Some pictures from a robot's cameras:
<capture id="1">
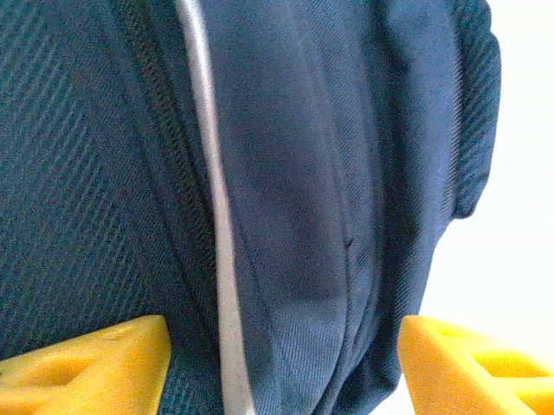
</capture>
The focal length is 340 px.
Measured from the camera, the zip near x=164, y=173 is 8.4 cm away.
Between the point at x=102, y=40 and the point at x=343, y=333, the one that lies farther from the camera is the point at x=343, y=333.
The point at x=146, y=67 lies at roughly 8.0 cm from the camera.
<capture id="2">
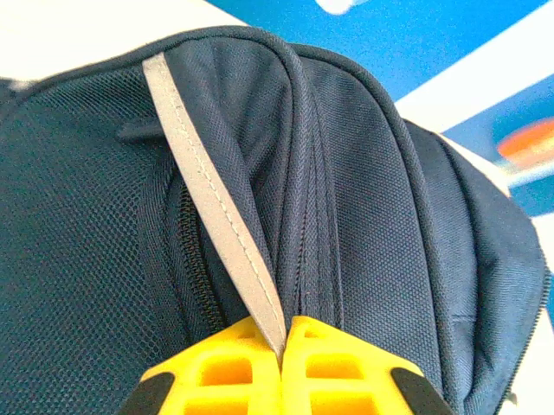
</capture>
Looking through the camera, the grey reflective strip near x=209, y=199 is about 8.2 cm away.
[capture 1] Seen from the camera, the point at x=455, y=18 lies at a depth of 12.4 cm.
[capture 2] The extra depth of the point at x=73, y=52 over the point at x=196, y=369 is 35.4 cm.
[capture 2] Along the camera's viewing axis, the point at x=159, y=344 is 9.8 cm out.
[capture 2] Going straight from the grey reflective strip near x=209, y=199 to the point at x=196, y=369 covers 3.7 cm.
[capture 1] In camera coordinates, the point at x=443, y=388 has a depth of 7.0 cm.
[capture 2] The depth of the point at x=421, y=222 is 11.0 cm.
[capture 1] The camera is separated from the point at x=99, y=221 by 8.1 cm.
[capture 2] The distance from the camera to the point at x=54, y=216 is 11.1 cm.
